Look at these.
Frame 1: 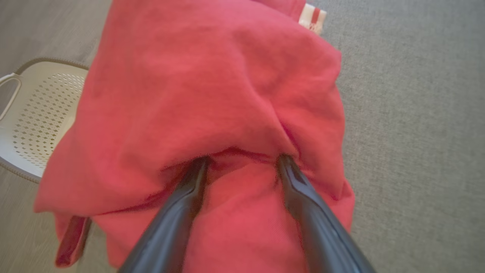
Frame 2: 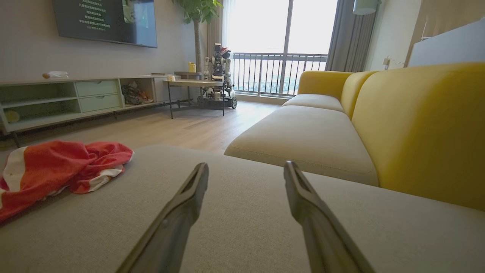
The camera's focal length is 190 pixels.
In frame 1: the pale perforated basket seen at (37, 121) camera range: 41.2 cm
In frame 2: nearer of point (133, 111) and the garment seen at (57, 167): The garment seen at (57, 167)
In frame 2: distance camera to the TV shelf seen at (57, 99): 161.1 cm
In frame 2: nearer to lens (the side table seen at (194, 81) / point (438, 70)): Point (438, 70)
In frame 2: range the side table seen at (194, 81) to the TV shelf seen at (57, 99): 136.0 cm
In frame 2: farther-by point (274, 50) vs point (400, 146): 327.4 cm
